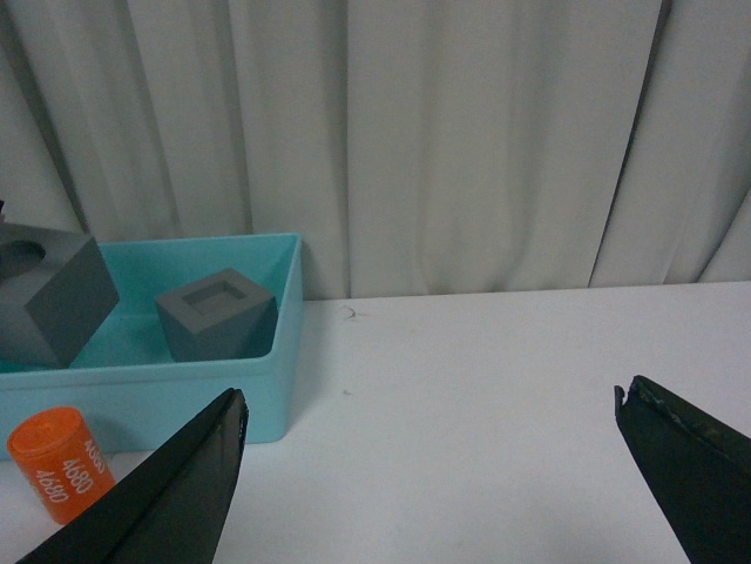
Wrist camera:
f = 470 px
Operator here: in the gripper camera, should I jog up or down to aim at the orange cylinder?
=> down
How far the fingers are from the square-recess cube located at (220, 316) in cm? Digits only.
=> 37.7
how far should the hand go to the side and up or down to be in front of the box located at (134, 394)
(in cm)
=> 20.1 left and 18.7 down
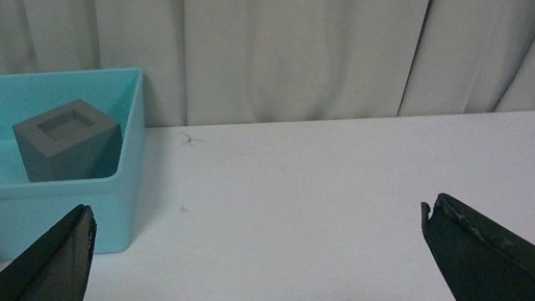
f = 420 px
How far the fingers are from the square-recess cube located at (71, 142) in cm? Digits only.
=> 37.8
